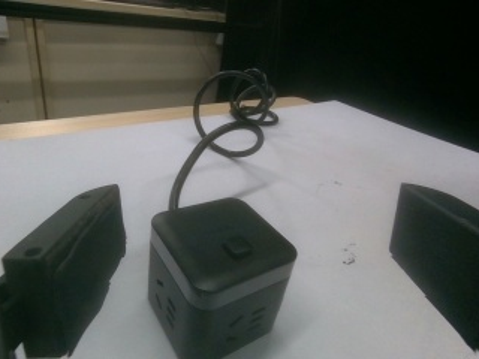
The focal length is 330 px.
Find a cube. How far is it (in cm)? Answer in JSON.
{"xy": [220, 272], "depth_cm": 14.2}
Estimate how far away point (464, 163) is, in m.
0.473
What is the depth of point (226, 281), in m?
0.140
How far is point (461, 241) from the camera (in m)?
0.076
